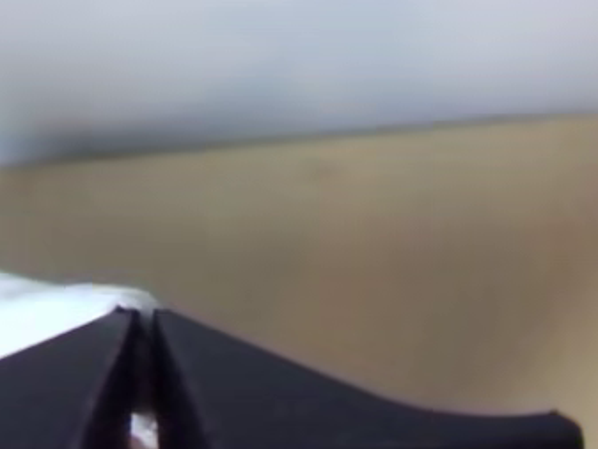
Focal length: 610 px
Operator: Depth-wise, how much farther is point x=536, y=155 than point x=94, y=325?
Robot: Roughly 440mm
Operator: From the camera's point of view, is point x=474, y=323 more than 250mm away? True or false?
Robot: True
Operator: I'm trying to figure out if point x=327, y=355 or point x=119, y=245 is closer to the camera. Which?
Robot: Point x=327, y=355
